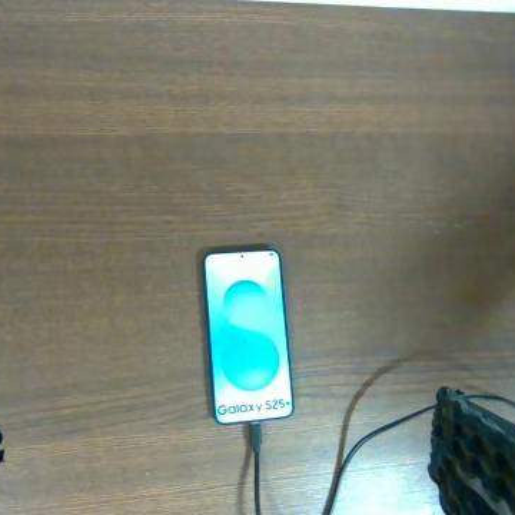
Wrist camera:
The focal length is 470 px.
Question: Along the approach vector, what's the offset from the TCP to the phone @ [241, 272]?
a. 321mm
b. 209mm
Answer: a

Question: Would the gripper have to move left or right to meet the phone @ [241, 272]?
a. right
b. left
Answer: a

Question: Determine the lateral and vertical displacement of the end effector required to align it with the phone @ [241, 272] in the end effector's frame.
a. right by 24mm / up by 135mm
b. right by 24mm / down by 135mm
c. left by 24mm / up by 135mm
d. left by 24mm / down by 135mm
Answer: b

